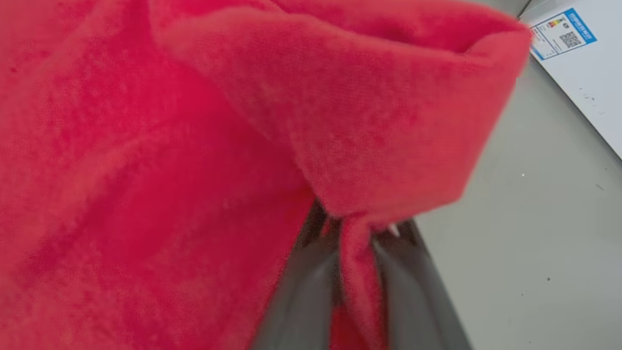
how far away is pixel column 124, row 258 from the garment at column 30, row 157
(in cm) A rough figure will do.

approximately 5 cm

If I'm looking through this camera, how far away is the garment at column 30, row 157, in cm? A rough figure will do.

approximately 15 cm

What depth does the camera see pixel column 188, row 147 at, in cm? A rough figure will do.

approximately 15 cm

